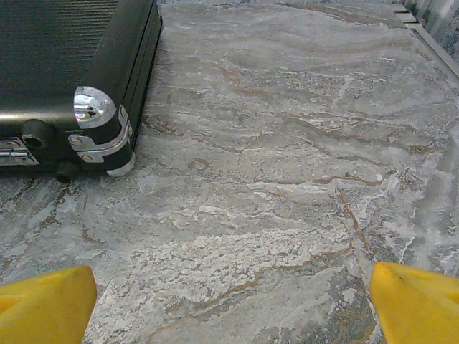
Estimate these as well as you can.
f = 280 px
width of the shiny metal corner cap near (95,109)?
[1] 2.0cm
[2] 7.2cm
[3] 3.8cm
[1] 2.0cm
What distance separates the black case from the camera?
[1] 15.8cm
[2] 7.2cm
[1] 15.8cm
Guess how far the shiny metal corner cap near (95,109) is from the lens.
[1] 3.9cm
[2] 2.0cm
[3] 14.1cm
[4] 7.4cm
[3] 14.1cm
